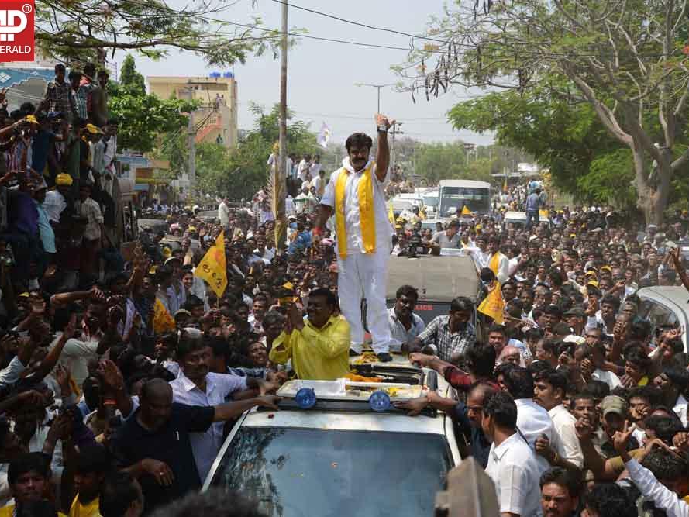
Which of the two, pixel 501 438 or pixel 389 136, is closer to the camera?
pixel 501 438

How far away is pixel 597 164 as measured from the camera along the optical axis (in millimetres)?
33750

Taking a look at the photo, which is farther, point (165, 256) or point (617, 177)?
point (617, 177)

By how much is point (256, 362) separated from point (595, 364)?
9.73 ft

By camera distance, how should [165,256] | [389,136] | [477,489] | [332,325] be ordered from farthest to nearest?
[165,256]
[389,136]
[332,325]
[477,489]

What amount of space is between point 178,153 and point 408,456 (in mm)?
56998

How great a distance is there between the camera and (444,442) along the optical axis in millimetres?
4815

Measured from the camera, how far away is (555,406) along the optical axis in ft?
20.0

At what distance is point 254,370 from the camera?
7727 millimetres

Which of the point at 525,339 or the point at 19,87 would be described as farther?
the point at 19,87

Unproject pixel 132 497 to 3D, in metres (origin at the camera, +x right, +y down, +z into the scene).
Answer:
(-0.92, 1.03, 4.34)

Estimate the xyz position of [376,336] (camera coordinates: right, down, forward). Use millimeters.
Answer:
(228, 562, 7205)

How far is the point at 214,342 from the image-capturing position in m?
6.85

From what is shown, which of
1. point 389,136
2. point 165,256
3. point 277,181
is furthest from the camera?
point 277,181

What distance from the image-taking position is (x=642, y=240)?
85.7ft

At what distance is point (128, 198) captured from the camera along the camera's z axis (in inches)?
640

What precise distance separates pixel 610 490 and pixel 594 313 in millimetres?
8292

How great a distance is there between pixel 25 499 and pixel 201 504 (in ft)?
10.6

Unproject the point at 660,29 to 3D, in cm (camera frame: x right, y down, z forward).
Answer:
(736, -532, 2328)

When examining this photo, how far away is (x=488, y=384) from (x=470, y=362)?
732mm

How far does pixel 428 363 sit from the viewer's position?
630 centimetres

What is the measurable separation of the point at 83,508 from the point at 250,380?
1.50 meters

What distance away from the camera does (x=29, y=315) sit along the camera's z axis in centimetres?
674
